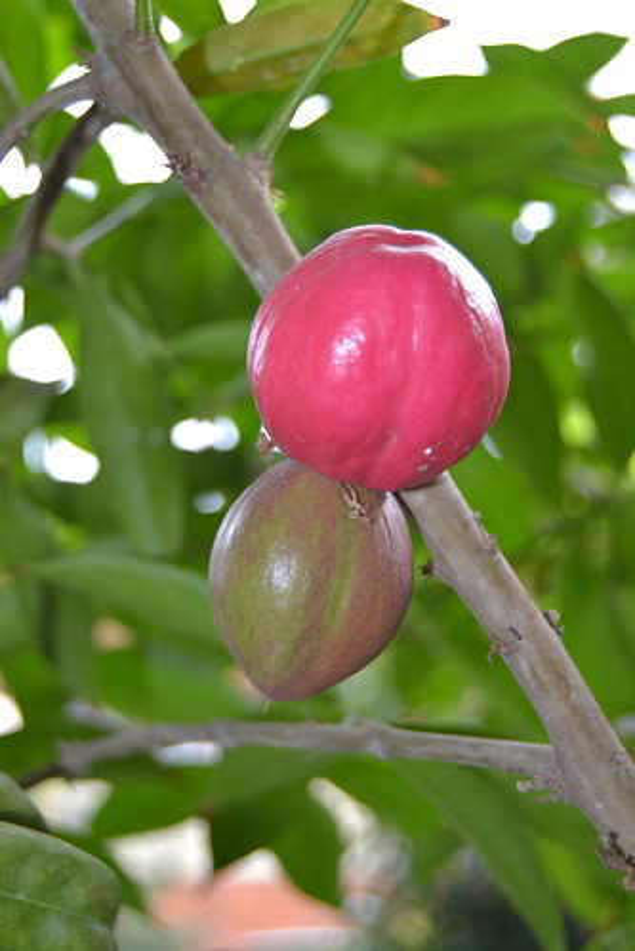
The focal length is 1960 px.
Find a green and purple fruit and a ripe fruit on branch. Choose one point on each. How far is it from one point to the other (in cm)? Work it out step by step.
Green and purple fruit: pixel (309, 580), depth: about 44.9 cm
Ripe fruit on branch: pixel (380, 359), depth: about 42.6 cm
Difference across the image: about 5.2 cm
Depth difference = 44.9 - 42.6 = 2.3 cm
Total distance = sqrt(difference across the image^2 + depth difference^2) = sqrt(5.2^2 + 2.3^2) = 5.7 cm
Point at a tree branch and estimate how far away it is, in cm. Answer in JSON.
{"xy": [323, 744], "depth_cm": 53.4}
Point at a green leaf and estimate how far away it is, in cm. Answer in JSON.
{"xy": [130, 424], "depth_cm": 71.5}
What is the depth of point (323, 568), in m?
0.449
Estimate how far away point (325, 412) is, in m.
0.428
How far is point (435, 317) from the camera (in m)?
0.427
